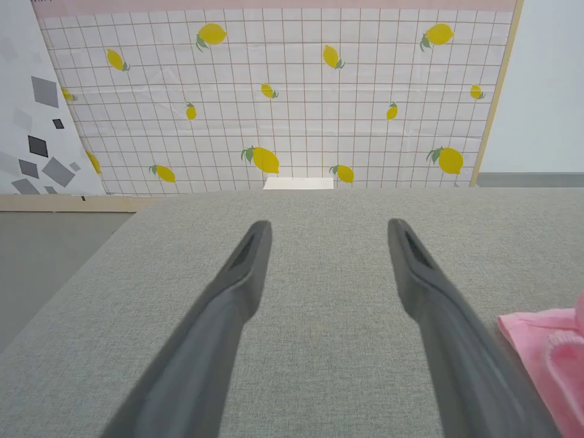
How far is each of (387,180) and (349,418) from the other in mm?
753

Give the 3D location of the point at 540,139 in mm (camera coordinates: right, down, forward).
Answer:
(809, -260, 901)

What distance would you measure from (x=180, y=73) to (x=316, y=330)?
29.78 inches

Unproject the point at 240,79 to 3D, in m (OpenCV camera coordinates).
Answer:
(-0.130, -0.352, 0.755)

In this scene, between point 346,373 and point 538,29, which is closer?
point 346,373

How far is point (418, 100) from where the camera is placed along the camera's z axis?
0.736m

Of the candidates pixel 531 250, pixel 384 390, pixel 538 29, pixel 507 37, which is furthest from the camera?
pixel 538 29

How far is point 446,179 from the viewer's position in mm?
840

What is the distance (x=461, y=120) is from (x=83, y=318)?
86.0 centimetres

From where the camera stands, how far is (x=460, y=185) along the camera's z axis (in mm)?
846

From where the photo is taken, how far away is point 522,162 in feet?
3.121

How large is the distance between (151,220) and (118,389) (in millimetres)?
233

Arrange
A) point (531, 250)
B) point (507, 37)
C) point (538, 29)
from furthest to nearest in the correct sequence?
point (538, 29) → point (507, 37) → point (531, 250)

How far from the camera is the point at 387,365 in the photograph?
0.673 feet

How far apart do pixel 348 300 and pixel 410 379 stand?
0.247ft

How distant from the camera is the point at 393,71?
70.7 centimetres

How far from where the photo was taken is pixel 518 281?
0.816 feet

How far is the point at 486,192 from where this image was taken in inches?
15.07

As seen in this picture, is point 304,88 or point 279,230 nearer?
point 279,230

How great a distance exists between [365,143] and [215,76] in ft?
1.396

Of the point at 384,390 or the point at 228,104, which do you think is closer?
the point at 384,390

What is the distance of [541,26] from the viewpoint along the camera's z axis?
2.411 ft

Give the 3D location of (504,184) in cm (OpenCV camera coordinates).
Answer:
(74.0, -12.3, 98.8)
